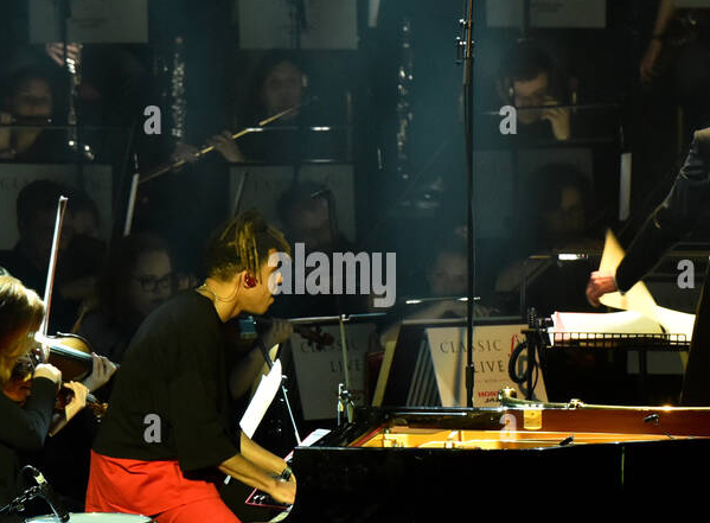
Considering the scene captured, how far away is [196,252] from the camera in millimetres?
15265

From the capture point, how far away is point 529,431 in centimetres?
1075

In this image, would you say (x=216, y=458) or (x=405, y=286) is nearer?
(x=216, y=458)

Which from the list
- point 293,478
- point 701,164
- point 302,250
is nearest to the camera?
point 293,478

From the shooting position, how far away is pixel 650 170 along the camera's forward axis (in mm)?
15512

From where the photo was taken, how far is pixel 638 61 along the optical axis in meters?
15.7

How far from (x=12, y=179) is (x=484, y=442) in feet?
17.6

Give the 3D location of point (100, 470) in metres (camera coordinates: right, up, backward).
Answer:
(-0.77, -0.63, -10.64)

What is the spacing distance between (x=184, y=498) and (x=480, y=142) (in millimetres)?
5209

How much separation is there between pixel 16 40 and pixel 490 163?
2177 millimetres

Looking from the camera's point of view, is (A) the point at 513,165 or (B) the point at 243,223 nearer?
(B) the point at 243,223

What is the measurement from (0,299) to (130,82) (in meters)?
5.06

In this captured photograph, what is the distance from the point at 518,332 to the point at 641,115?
2439 millimetres

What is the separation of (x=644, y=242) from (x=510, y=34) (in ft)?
13.2

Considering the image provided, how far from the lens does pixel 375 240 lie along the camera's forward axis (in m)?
15.4

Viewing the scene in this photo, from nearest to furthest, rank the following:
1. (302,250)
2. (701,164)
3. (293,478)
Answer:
(293,478) < (701,164) < (302,250)

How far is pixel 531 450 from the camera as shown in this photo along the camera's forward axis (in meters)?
9.16

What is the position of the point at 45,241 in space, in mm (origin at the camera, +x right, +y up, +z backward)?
(-1294, 84, -14840)

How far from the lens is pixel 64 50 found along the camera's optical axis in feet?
51.2

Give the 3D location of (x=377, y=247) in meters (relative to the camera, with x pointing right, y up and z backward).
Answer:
(0.10, 0.06, -15.41)

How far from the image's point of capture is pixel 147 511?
412 inches

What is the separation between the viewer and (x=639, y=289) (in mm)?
11608

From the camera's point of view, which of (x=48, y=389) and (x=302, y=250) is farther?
(x=302, y=250)
